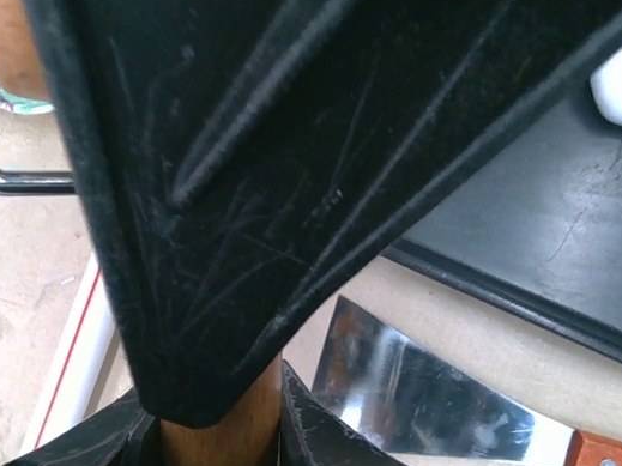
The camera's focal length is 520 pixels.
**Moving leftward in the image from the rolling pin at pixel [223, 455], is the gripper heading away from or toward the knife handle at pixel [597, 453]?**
away from

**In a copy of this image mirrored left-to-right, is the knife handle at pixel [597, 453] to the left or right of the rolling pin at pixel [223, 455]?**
left

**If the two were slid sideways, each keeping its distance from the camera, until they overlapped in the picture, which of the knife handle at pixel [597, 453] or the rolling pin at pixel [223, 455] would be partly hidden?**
the knife handle

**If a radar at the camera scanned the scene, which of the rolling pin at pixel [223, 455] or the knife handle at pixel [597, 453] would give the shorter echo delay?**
the rolling pin

